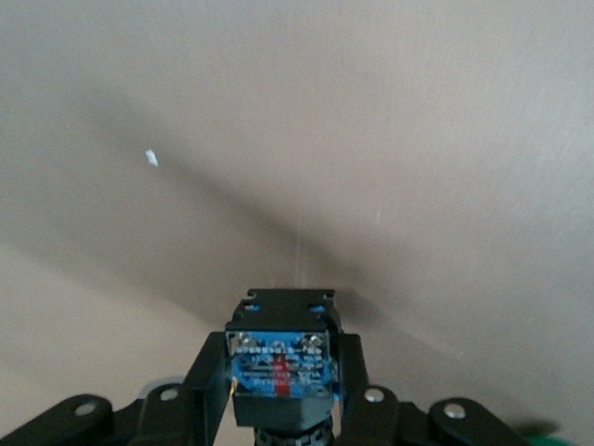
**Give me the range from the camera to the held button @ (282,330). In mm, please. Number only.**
136

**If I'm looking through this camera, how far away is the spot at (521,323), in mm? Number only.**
158

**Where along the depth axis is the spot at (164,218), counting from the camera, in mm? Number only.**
171

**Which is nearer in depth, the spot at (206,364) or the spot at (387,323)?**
spot at (206,364)

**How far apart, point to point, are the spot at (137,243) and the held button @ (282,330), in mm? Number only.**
74

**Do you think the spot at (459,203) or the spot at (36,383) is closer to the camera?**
spot at (459,203)

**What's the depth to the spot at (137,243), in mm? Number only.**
177

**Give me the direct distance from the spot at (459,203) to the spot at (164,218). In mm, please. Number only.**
105

